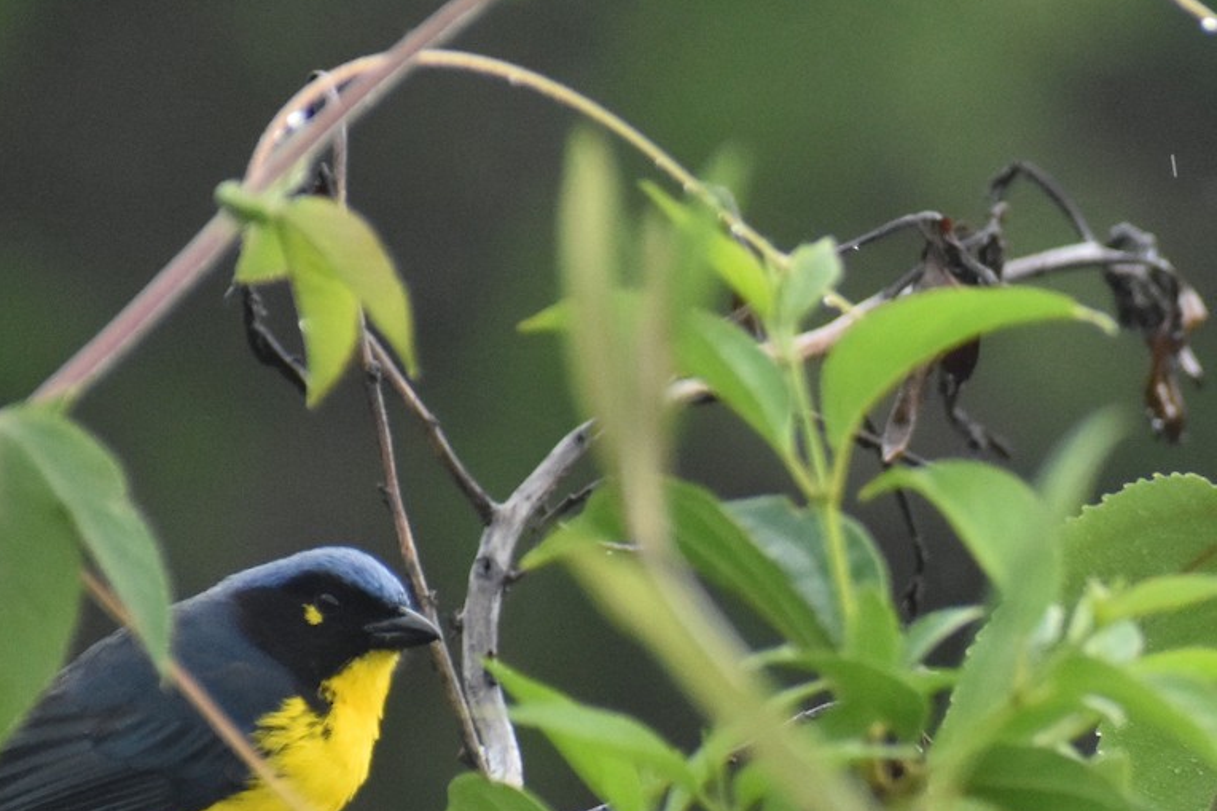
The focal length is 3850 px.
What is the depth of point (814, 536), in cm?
55.3
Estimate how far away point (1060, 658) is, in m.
0.53
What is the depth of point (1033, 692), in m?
0.54
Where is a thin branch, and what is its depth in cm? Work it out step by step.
Location: (403, 534)
Edge pixels: (360, 335), (472, 763)
Apparent size = sqrt((472 - 360)^2 + (763 - 335)^2) = 442 px
Real size ≈ 8.1 cm
Distance = focal length * real size / apparent size = 3850 * 8.1 / 442 = 70.6 cm
